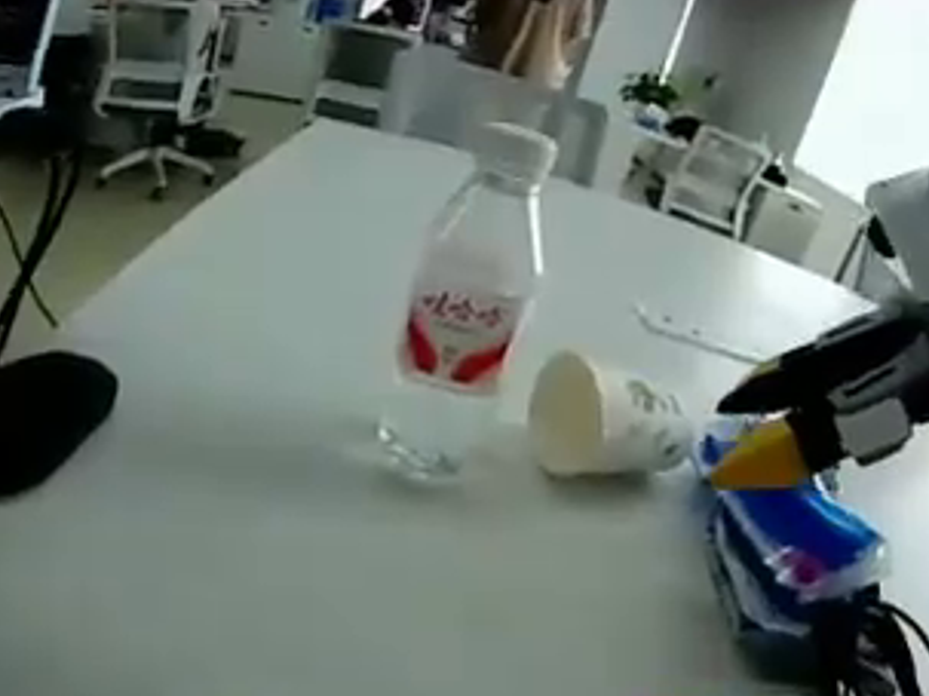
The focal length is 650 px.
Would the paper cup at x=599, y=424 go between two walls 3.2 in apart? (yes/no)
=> Yes
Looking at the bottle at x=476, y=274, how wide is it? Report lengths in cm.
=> Maybe 4.9 cm.
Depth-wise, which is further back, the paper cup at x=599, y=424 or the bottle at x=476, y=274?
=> The paper cup is further away.
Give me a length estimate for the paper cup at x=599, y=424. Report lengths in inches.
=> Maybe 3.4 in.
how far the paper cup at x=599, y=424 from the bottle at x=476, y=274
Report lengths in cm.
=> Looks like 10.9 cm.
